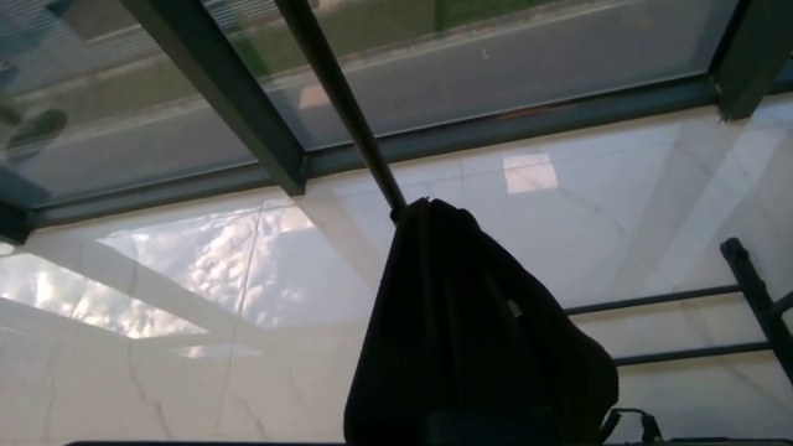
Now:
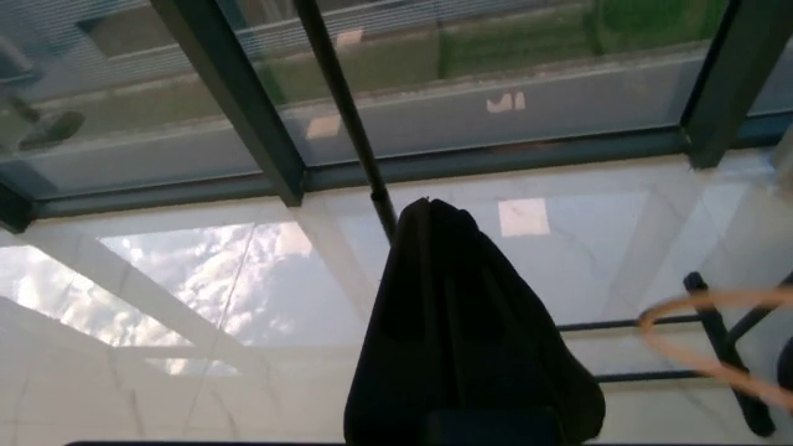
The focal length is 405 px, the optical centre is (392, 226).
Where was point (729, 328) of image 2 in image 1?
[775, 298]
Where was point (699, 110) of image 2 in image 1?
[732, 55]
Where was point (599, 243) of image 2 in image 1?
[624, 211]
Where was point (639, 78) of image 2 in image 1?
[664, 24]
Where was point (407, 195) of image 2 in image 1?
[412, 173]
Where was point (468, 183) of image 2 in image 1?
[476, 156]
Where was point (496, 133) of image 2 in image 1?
[505, 98]
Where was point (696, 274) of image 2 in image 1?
[735, 240]
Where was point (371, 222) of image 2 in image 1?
[378, 203]
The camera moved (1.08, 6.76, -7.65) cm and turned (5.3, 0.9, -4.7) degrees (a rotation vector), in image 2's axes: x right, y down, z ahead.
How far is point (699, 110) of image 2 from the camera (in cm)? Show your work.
Match in image 1: (732, 55)
Lens distortion: small
Without the rotation = (732, 55) rotated by (-5.3, -0.9, 4.7) degrees = (722, 126)
Parallax in x = 722 - 699 = 23 px
Pixels from centre = 722 - 392 = 330 px
Depth = (focal length × move right - pixels from centre × move ahead) / parallax = (405 × 1.08 - 330 × (-7.65)) / 23 = (437.4 - (-2524.5)) / 23 = 2961.9 / 23 = 128.8 cm
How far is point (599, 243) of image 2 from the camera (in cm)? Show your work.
Match in image 1: (624, 211)
Lens distortion: small
Without the rotation = (624, 211) rotated by (-5.3, -0.9, 4.7) degrees = (615, 267)
Parallax in y = 267 - 243 = 24 px
Pixels from centre = 267 - 226 = 41 px
Depth = (focal length × move down - pixels from centre × move ahead) / parallax = (405 × 6.76 - 41 × (-7.65)) / 24 = (2737.8 - (-313.65)) / 24 = 3051.45 / 24 = 127.1 cm
